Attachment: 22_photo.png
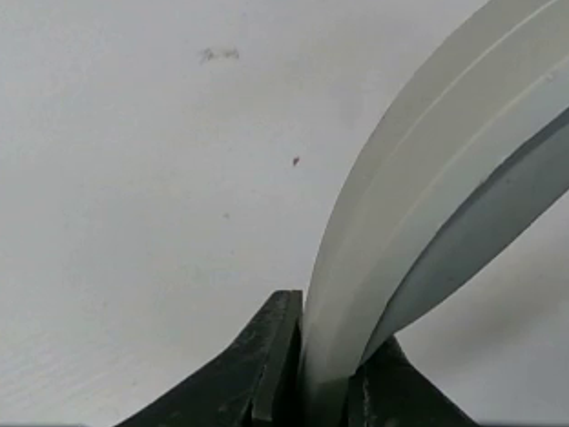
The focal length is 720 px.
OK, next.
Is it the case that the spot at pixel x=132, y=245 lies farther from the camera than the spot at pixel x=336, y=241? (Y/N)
Y
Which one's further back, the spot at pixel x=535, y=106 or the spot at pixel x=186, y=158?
spot at pixel x=186, y=158
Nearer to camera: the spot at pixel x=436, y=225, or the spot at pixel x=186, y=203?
spot at pixel x=436, y=225
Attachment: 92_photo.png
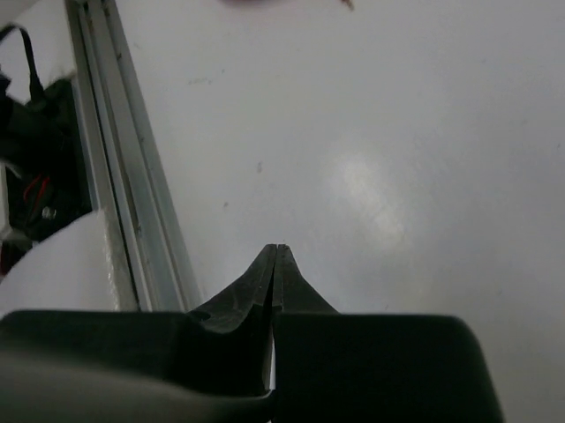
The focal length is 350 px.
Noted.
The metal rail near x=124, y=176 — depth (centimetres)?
34.0
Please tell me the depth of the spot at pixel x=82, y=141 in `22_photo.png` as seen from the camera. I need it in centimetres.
45.3
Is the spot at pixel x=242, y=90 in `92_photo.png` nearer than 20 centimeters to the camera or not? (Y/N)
N
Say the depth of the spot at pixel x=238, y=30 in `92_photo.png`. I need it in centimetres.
34.3
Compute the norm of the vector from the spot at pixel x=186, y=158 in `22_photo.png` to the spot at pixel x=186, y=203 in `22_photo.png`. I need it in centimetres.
3.1
